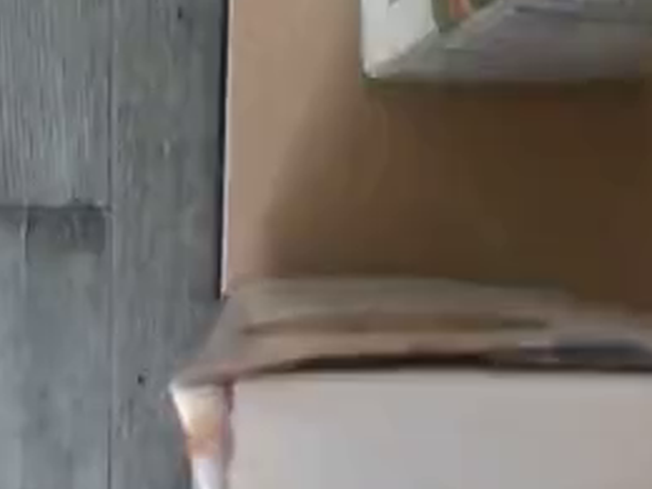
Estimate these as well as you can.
Need to know how much deeper the spot at pixel [3, 272] is than the spot at pixel [470, 149].
1. 234mm 2. 124mm 3. 66mm 4. 440mm
3
Quick check: how far is the spot at pixel [247, 231] from the spot at pixel [317, 196]? Use mm.
17mm
How far away from the viewer does the spot at pixel [247, 231] sit?
1. 216mm 2. 333mm
2
How far does the camera sit from the spot at pixel [247, 94]?
1. 175mm 2. 48mm 3. 92mm 4. 333mm
4
What's the depth to the spot at pixel [389, 23]?
1. 102mm 2. 173mm 3. 295mm 4. 60mm
3
What is the depth value of the spot at pixel [317, 196]?
1. 80mm 2. 334mm 3. 163mm 4. 39mm
2
Camera distance of the spot at pixel [497, 239]?
1. 337mm 2. 565mm
1
